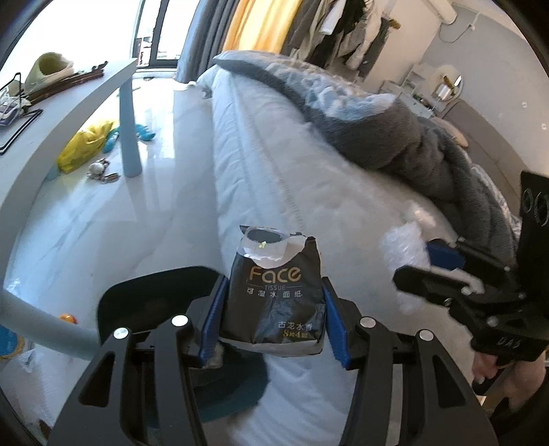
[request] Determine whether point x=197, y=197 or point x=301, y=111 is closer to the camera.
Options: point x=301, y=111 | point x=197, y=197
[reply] point x=301, y=111
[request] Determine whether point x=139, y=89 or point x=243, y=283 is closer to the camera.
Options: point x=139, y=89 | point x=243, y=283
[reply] point x=243, y=283
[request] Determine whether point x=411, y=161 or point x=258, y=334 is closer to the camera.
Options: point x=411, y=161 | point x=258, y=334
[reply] point x=258, y=334
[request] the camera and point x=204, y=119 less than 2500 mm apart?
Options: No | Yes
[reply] Yes
